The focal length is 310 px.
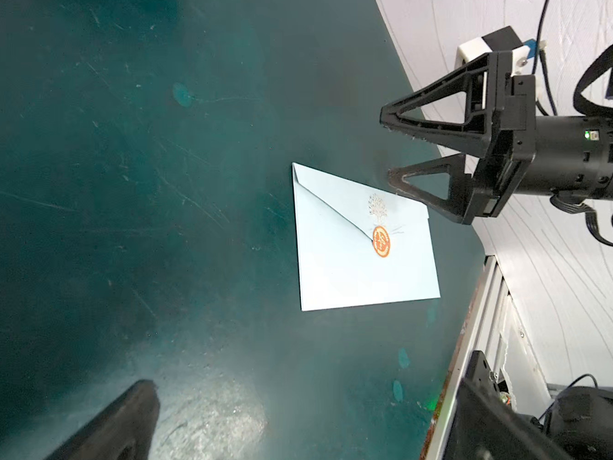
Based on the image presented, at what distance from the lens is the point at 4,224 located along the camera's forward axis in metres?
0.126

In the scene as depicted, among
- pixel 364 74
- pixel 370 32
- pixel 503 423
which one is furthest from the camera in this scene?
pixel 370 32

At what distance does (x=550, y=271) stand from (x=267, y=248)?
1.665ft

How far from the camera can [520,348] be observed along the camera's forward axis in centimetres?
50.7

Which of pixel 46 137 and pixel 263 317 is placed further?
pixel 263 317

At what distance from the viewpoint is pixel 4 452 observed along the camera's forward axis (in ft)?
0.371

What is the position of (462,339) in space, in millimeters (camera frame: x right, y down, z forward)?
(197, 129, 388)

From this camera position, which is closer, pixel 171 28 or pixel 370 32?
pixel 171 28

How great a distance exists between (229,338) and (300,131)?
0.548 ft

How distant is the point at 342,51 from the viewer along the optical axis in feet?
1.127

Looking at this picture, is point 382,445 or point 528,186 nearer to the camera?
point 528,186

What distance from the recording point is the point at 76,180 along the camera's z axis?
14.6cm

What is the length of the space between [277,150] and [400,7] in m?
0.383

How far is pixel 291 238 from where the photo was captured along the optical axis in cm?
23.0

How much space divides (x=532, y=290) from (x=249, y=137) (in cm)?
54.3

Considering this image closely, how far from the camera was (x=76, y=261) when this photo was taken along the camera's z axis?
5.49 inches

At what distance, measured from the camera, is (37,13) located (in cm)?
14.9

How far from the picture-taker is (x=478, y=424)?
8.7 centimetres

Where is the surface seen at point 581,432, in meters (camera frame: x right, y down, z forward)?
(0.226, 0.155, 0.252)

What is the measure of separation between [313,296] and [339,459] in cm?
10.5

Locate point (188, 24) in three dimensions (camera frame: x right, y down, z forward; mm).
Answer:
(-81, -131, 209)

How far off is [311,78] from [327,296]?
192mm

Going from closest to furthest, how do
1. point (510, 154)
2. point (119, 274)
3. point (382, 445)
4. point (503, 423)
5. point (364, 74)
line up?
point (503, 423) < point (119, 274) < point (510, 154) < point (382, 445) < point (364, 74)
